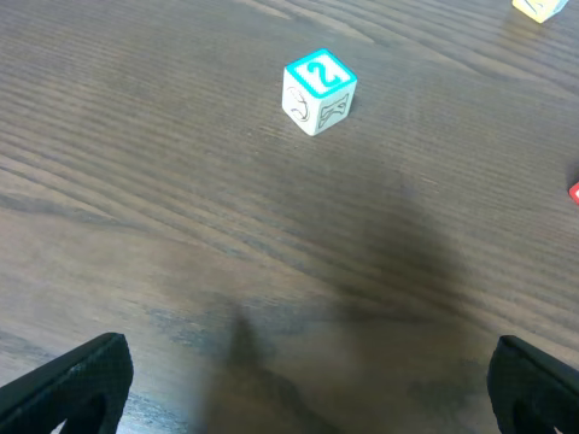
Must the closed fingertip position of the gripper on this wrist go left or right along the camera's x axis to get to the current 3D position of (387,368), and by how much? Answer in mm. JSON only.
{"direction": "right", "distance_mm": 40}

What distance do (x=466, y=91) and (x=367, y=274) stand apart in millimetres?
151

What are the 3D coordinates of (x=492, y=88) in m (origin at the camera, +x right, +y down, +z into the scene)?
(0.137, -0.087, 0.257)

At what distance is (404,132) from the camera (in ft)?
0.766

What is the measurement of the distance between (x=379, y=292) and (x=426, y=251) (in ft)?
0.114

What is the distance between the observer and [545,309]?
0.187m

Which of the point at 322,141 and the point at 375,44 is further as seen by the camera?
the point at 375,44

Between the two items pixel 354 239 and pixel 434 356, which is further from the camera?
pixel 354 239

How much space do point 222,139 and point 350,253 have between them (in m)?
0.096

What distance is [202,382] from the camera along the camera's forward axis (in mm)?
164

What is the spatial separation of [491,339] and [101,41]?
0.282m

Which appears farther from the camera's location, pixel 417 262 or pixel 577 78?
pixel 577 78

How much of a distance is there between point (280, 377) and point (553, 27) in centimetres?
32.7

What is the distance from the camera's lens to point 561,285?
7.62 inches

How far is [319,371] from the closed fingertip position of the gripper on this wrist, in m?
0.081

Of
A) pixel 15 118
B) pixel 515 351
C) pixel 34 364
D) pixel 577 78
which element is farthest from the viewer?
pixel 577 78

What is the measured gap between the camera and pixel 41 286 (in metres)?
0.179

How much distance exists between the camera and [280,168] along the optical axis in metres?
0.216

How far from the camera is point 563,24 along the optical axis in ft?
0.972

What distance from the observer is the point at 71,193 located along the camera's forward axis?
0.660 ft

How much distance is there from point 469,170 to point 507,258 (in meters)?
0.055

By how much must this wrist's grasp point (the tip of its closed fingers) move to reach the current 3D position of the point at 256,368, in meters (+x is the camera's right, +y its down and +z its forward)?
(-0.017, 0.031, 0.073)

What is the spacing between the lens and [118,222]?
0.195 meters

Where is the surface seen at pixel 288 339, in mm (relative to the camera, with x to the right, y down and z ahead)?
(0, 54, 174)

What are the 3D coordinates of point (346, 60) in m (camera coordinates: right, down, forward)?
(0.038, -0.104, 0.259)

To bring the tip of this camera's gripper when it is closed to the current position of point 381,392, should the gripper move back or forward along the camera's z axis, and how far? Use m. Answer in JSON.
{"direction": "forward", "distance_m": 0.071}

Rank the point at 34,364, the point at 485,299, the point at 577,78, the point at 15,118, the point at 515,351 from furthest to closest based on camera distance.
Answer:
the point at 577,78, the point at 15,118, the point at 485,299, the point at 34,364, the point at 515,351
